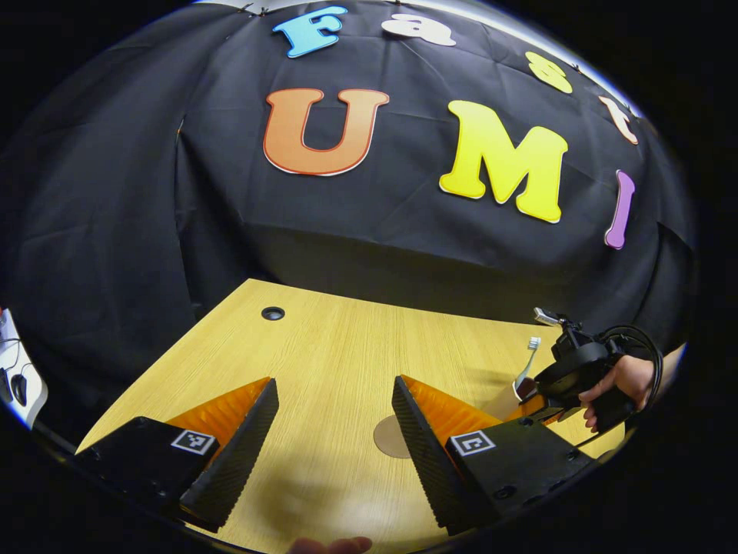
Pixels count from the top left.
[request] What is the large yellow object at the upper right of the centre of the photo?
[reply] A letter M.
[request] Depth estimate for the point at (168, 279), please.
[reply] roughly 53.3 cm
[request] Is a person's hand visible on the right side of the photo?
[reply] Yes, it is.
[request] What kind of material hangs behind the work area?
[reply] A dark, wrinkled fabric hangs behind the work area.
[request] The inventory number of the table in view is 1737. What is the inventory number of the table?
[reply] The inventory number of the table is 1737.
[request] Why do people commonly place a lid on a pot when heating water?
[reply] A lid retains heat, so the water boils sooner.
